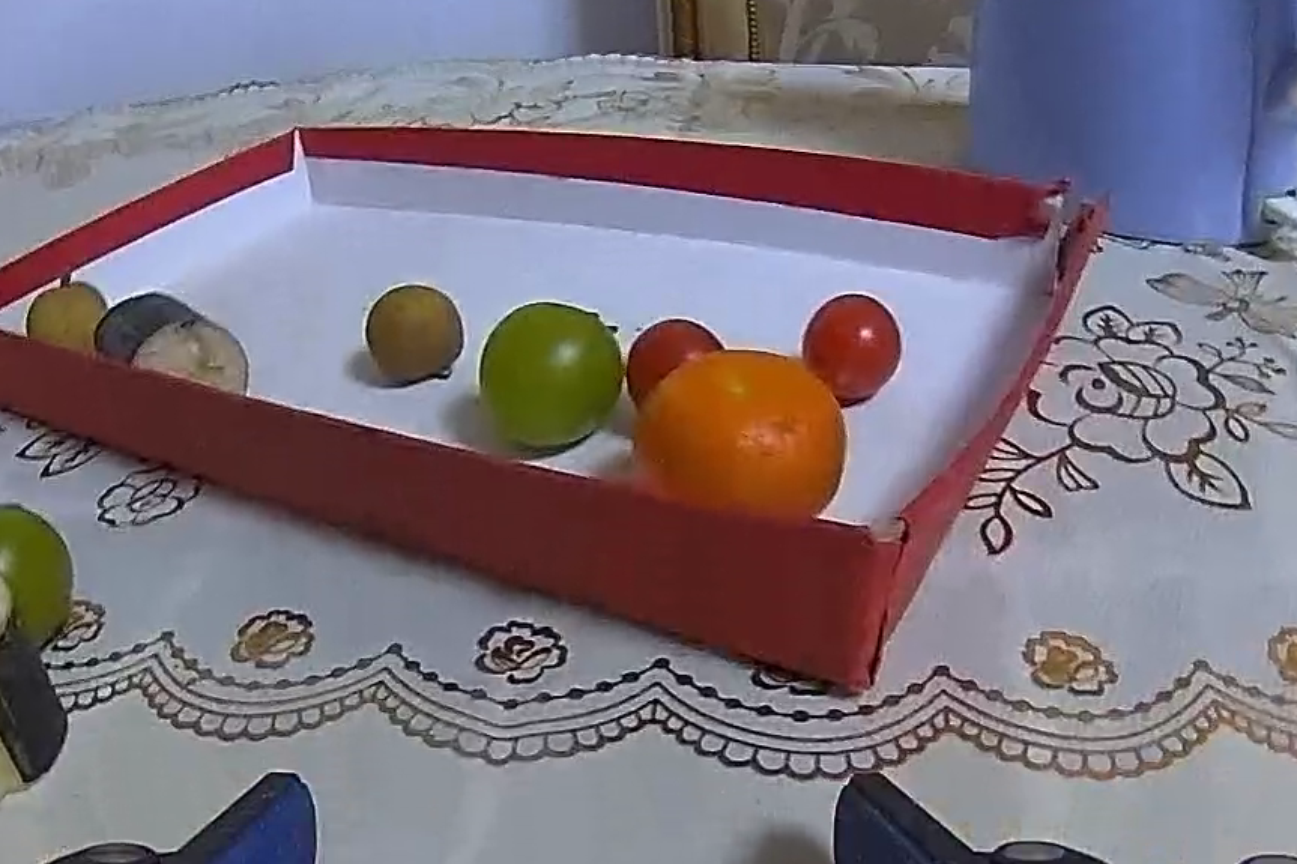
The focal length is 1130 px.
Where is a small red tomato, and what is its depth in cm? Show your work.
Location: (852, 340)
Endpoints: (821, 307), (888, 382)
Apparent size = sqrt((888 - 821)**2 + (382 - 307)**2) = 101 px
Physical size ~ 2.5 cm
Distance = focal length * physical size / apparent size = 1130 * 2.5 / 101 = 28.0 cm
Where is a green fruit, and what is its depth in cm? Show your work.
Location: (552, 367)
Endpoints: (498, 425), (601, 322)
Apparent size = sqrt((601 - 498)**2 + (425 - 322)**2) = 146 px
Physical size ~ 3.4 cm
Distance = focal length * physical size / apparent size = 1130 * 3.4 / 146 = 26.3 cm
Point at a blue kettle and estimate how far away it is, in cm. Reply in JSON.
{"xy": [1153, 48], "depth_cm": 33.4}
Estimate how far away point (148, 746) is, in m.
0.200
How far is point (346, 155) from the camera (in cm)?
43.8
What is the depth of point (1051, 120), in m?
0.373
